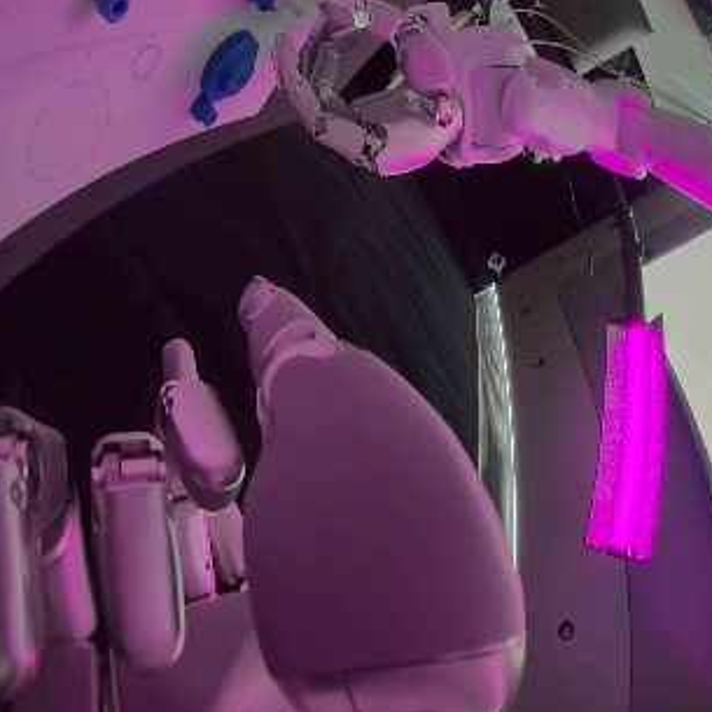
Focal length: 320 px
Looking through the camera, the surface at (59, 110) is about 10.7 centimeters away.
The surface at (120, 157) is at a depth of 19.4 centimeters.
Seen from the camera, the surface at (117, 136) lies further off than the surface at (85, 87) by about 5.9 centimeters.
